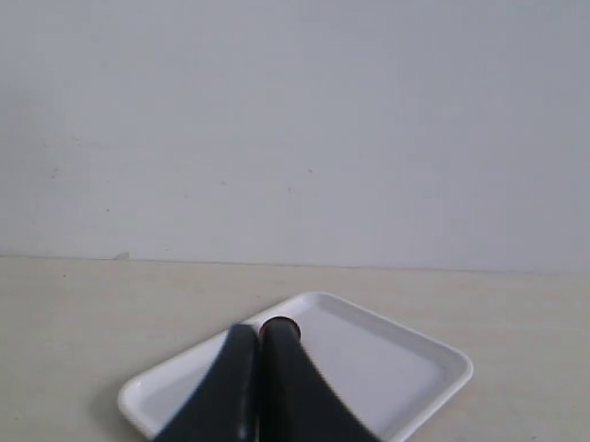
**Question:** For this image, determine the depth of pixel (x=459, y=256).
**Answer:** 27.2 in

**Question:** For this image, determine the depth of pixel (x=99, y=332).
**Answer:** 21.5 in

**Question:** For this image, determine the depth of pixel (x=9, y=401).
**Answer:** 17.7 in

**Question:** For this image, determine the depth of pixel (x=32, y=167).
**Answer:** 25.9 in

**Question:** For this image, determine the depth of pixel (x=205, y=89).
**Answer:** 24.4 in

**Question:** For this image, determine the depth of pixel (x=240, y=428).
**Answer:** 3.1 in

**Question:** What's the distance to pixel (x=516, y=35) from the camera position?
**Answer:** 23.3 in

